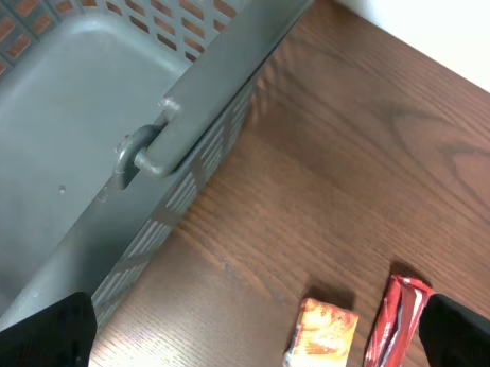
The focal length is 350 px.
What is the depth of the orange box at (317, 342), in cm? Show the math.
Actual size ≈ 5.2 cm
Edge pixels: (295, 336), (348, 352)
Size in pixels = sqrt((348 - 295)^2 + (352 - 336)^2) = 55 px
Depth = focal length * actual size / size in pixels = 350 * 5.2 / 55 = 33.1 cm
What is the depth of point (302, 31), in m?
0.424
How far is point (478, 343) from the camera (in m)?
0.072
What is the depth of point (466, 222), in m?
0.390
